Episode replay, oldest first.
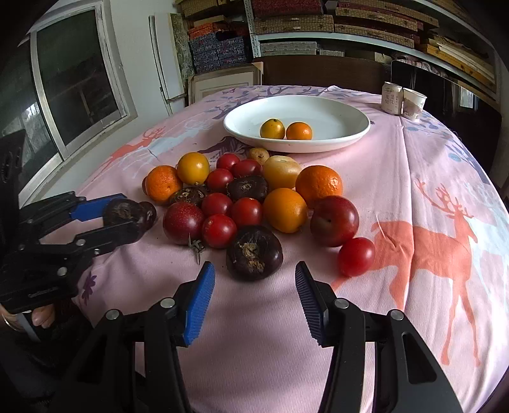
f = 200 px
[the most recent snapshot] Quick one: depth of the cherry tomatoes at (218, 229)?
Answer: About 15.3 cm.
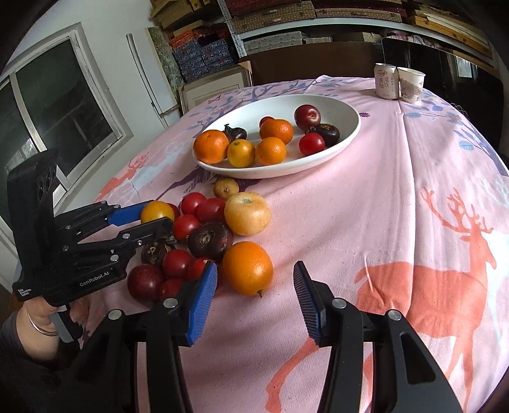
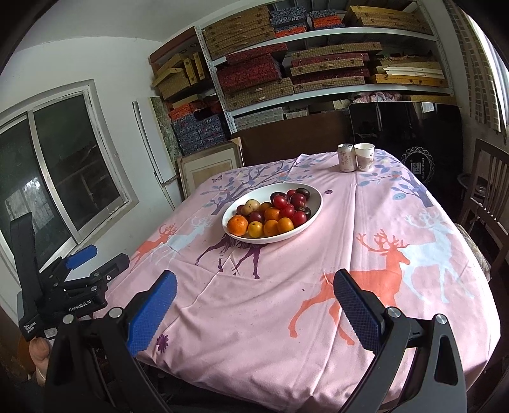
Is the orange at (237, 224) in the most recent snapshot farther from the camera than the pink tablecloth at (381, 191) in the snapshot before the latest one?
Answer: Yes.
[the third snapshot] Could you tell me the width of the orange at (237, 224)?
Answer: About 4.4 cm.
